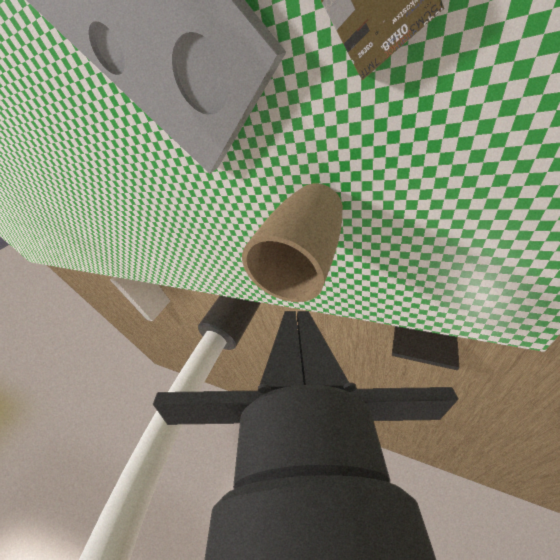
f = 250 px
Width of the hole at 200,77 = 1.9 inches
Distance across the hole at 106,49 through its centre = 1.2 inches
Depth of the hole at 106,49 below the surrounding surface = 0.2 inches
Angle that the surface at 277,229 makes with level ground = 90°
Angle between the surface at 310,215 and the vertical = 2°
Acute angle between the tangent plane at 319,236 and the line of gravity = 1°
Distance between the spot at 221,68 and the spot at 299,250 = 5.7 inches
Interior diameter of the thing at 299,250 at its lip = 2.2 inches
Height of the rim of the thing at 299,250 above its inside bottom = 3.5 inches
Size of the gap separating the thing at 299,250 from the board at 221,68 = 2.7 inches
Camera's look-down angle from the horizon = 38°
